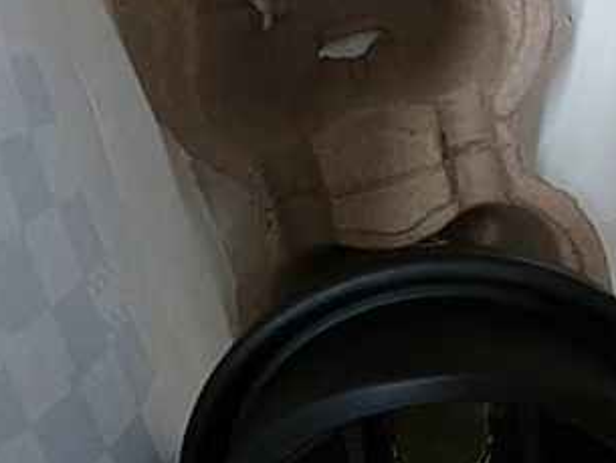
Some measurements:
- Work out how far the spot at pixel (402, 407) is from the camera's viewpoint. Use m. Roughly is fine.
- Approx. 0.08 m.
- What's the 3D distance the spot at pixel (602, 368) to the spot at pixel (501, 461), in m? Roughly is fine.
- Approx. 0.02 m.
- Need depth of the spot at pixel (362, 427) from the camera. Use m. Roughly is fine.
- Approx. 0.09 m.
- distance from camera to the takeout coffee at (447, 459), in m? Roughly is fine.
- Approx. 0.09 m.
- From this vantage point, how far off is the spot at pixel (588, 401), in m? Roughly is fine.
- Approx. 0.08 m.
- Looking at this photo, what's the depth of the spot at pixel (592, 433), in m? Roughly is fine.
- Approx. 0.08 m.
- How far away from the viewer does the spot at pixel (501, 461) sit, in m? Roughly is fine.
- Approx. 0.09 m.
